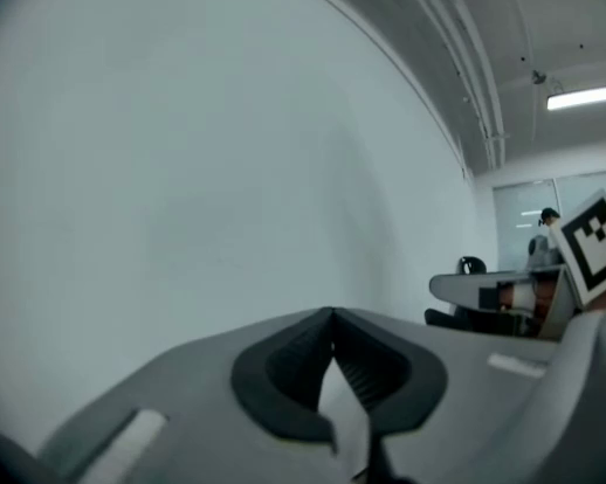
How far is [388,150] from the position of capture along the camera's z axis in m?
0.52

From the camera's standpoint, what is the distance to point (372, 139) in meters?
0.47

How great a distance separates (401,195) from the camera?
555 millimetres

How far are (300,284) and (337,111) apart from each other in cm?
43.8

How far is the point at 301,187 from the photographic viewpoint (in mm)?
334

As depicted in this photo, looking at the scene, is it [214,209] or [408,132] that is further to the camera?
[408,132]

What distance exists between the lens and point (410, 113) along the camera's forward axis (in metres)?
0.66

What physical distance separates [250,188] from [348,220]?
0.769ft

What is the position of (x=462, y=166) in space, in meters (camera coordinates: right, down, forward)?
(1.771, -0.817, 1.376)

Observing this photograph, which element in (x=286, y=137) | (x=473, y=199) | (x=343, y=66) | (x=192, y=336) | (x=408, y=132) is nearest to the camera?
(x=192, y=336)

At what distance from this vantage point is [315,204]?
1.159ft

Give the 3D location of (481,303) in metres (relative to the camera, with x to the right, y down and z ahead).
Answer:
(0.468, 0.182, 0.324)

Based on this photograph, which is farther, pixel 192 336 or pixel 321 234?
pixel 321 234

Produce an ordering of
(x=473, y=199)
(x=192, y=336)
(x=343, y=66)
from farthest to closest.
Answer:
(x=473, y=199) > (x=343, y=66) > (x=192, y=336)

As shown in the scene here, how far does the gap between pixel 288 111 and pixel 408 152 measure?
581 millimetres

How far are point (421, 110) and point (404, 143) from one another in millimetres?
563

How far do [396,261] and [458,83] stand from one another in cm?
262.1

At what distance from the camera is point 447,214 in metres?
0.89

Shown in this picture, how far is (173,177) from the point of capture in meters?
0.22

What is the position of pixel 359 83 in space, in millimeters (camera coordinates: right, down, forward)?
(180, -541, 439)

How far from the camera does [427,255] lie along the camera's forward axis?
2.237 ft

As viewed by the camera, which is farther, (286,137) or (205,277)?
(286,137)

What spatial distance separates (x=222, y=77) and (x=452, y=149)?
1903mm
